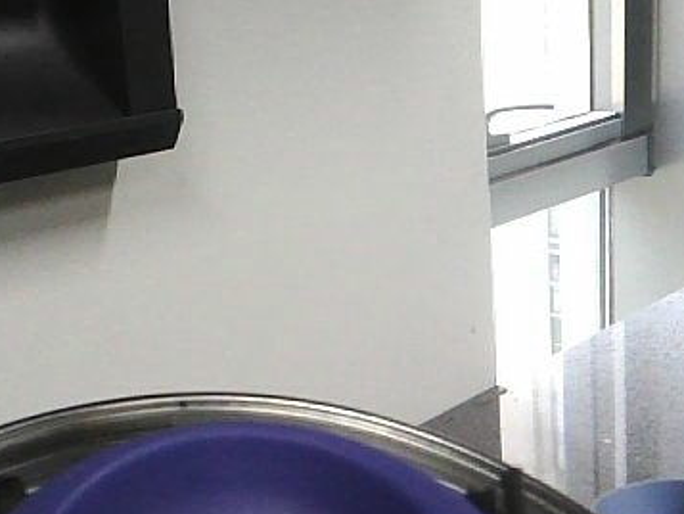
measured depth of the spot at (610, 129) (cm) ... 174.0
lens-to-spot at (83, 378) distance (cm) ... 60.3
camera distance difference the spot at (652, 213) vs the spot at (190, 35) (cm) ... 118.2
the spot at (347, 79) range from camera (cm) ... 73.4
